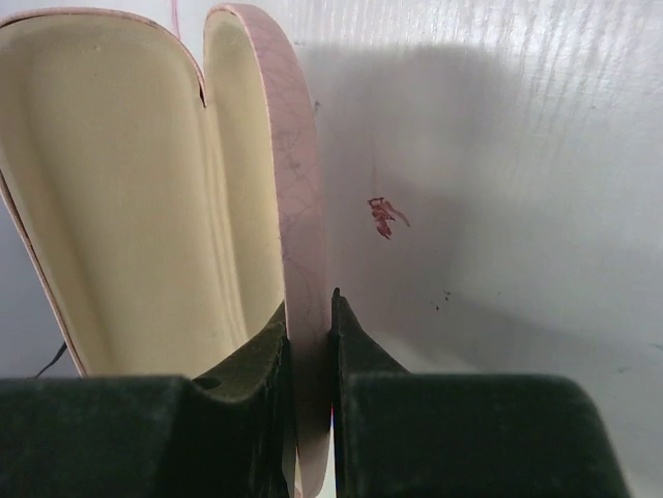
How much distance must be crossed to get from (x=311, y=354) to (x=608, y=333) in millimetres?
78

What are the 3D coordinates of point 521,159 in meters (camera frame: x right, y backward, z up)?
(0.050, -0.108, 0.025)

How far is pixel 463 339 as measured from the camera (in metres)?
0.14

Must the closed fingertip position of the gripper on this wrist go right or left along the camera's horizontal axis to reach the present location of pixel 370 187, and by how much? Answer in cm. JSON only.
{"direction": "right", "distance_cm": 1.9}

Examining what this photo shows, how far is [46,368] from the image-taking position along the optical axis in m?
0.66

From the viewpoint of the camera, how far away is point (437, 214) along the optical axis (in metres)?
0.13

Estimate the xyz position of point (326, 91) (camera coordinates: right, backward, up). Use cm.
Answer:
(-0.3, -15.0, 5.9)

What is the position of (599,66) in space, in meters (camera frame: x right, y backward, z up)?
(0.060, -0.091, 0.042)

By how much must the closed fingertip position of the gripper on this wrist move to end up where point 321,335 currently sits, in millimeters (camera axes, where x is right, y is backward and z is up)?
(3, 48, -1)

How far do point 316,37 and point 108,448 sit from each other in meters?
0.15

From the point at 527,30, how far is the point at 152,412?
113 mm

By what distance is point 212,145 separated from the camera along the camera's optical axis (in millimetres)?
183

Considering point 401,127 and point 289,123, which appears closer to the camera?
point 289,123

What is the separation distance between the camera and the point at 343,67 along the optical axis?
14.1 cm

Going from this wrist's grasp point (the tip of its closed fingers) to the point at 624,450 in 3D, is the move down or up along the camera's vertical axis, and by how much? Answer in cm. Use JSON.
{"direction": "down", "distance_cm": 3.5}

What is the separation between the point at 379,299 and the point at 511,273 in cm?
5.4

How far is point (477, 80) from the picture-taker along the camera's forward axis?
111 millimetres

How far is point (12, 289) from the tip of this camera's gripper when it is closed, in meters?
0.65

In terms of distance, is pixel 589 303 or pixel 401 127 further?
pixel 401 127

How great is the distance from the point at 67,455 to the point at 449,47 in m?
0.12

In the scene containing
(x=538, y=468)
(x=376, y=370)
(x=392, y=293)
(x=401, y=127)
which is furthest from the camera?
(x=392, y=293)

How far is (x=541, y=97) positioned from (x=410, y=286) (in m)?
0.07

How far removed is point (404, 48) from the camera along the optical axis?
0.12m

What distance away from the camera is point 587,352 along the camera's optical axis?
11.0 cm

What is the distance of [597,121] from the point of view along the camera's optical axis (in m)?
0.09

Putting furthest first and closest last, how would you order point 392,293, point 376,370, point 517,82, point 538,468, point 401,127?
point 392,293, point 401,127, point 517,82, point 376,370, point 538,468

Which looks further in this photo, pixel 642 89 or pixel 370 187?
pixel 370 187
